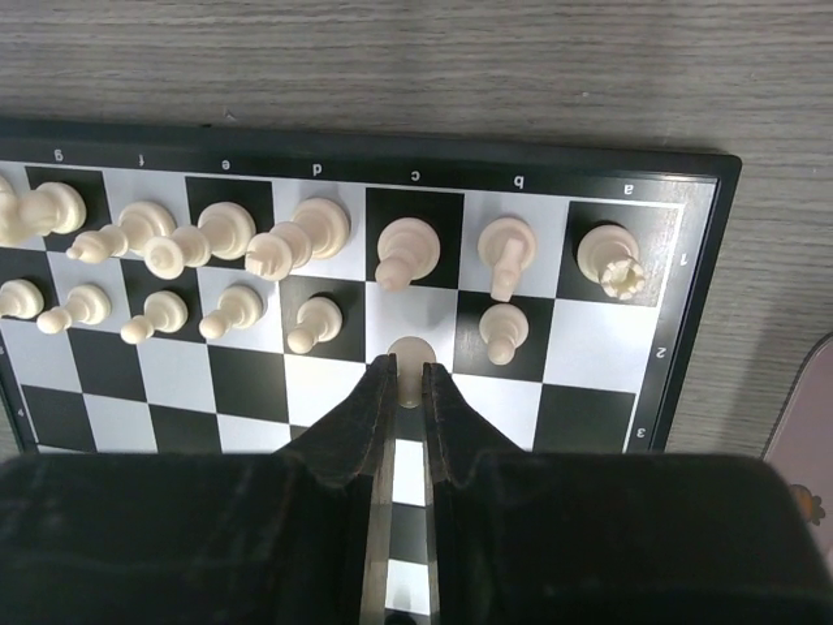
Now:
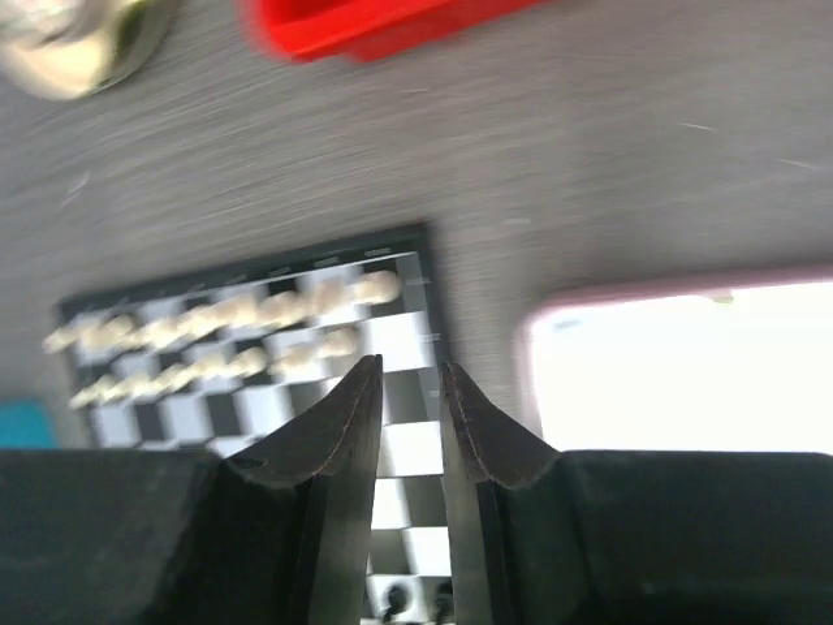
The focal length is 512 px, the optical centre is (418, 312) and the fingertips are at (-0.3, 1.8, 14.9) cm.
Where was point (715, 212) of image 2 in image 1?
out of view
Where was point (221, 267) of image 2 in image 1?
[299, 142]
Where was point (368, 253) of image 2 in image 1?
[616, 186]
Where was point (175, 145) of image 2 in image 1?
out of view
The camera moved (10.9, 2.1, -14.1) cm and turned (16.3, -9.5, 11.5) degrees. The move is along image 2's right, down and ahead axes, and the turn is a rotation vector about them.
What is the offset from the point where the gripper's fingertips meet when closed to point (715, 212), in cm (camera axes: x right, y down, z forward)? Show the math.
Match in image 1: out of view, so can't triangulate
Depth by eye: about 24.6 cm
Right of the camera = (x - centre x) * depth / focal length = (715 - 418) * 24.6 / 512 = 14.3 cm
Down from the camera = (y - centre y) * depth / focal length = (212 - 312) * 24.6 / 512 = -4.8 cm
Offset = (right, down, depth) - fingertips = (14.3, -4.8, 24.6) - (-0.3, 1.8, 14.9) = (14.6, -6.6, 9.7) cm
If I closed now, would that point be between the fingertips? no
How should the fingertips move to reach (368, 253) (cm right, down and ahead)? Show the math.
Match in image 1: (616, 186)
Lens distortion: small
Corrected for the turn = (616, 186) rotated by (-16.3, 9.5, -11.5) degrees = (694, 283)
Parallax in x = 694 - 368 = 326 px
Pixels from centre = 694 - 418 = 276 px
Depth = (focal length * move right - pixels from centre * move ahead) / parallax = (512 * 10.9 - 276 * (-14.1)) / 326 = (5580.8 - (-3891.6)) / 326 = 9472.4 / 326 = 29.1 cm
Right of the camera = (x - centre x) * depth / focal length = (368 - 418) * 29.1 / 512 = -2.8 cm
Down from the camera = (y - centre y) * depth / focal length = (253 - 312) * 29.1 / 512 = -3.4 cm
Offset = (right, down, depth) - fingertips = (-2.8, -3.4, 29.1) - (-0.3, 1.8, 14.9) = (-2.5, -5.2, 14.2) cm
If I closed now, would that point be between the fingertips? no
